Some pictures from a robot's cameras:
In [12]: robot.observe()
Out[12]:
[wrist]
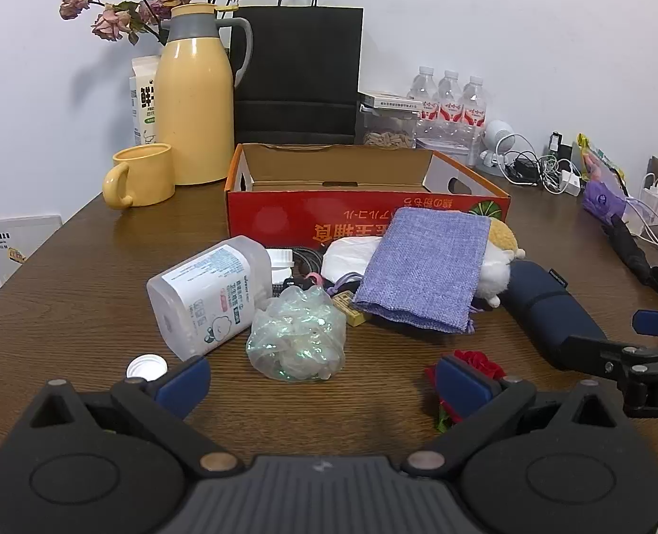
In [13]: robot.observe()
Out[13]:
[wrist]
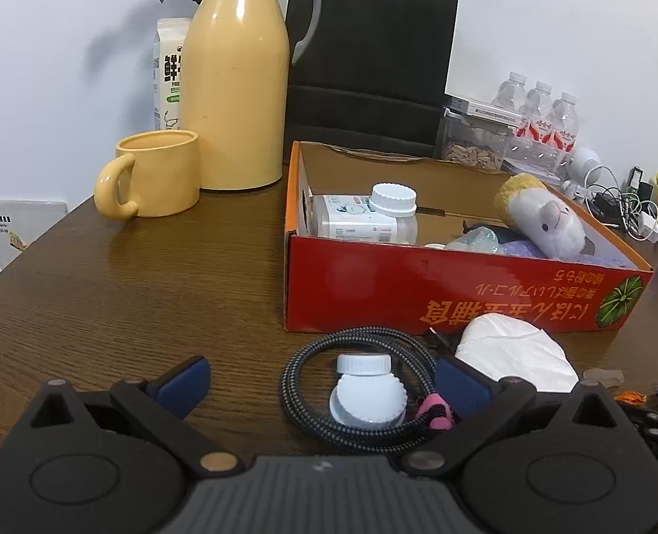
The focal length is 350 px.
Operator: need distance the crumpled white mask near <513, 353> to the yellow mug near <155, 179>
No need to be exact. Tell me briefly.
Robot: ~13 in
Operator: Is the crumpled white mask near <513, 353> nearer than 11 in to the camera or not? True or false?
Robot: true
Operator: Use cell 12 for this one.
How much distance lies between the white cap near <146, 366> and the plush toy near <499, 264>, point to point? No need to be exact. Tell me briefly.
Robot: Estimated: 11 in.
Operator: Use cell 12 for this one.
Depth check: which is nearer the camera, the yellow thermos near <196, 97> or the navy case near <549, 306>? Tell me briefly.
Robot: The navy case is the nearer one.
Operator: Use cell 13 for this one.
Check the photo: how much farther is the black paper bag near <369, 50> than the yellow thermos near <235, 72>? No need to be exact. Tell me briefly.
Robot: Roughly 4 in.
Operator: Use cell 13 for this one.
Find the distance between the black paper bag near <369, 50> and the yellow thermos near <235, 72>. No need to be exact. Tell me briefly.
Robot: They're about 9 in apart.
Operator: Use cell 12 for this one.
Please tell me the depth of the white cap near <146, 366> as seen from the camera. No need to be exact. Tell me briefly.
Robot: Looks like 8 in.
